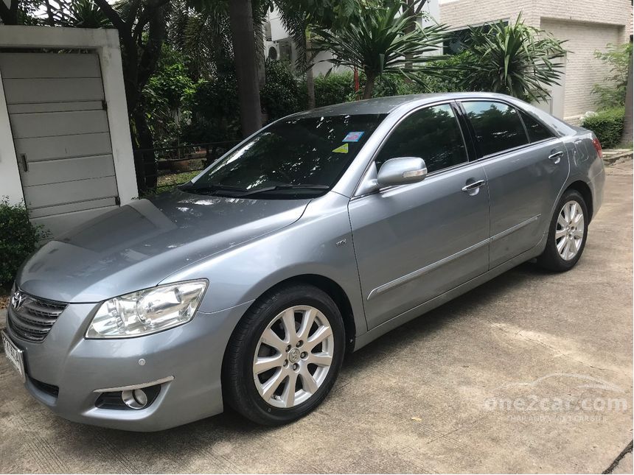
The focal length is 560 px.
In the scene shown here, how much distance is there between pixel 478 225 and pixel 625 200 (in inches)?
202

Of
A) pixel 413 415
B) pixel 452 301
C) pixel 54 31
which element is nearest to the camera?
pixel 413 415

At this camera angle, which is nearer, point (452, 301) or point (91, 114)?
point (452, 301)

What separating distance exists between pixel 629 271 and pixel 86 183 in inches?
213

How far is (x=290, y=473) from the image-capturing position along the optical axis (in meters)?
2.50

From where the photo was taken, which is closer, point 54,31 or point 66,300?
point 66,300

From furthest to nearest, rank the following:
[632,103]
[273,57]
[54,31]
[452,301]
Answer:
[273,57] > [632,103] > [54,31] > [452,301]

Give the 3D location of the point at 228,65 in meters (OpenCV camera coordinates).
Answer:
(-1.90, -3.69, 11.97)

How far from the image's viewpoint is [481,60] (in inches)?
377

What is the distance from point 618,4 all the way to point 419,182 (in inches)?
665

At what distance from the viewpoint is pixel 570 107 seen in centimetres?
1590

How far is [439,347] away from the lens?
3643 millimetres

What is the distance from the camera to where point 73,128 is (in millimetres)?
5918

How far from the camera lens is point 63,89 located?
5.82 meters

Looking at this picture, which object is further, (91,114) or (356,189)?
(91,114)

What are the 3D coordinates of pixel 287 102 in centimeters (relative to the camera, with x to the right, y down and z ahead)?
(-61, -282, 1168)

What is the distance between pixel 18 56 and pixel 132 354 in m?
4.43

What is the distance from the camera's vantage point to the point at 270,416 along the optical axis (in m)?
2.76

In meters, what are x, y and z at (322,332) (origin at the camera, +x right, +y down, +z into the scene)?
(0.03, 0.50, 2.92)

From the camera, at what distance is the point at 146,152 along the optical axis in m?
7.85

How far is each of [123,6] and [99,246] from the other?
10.4m

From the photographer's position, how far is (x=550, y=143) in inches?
179

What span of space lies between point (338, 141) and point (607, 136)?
11.7 meters
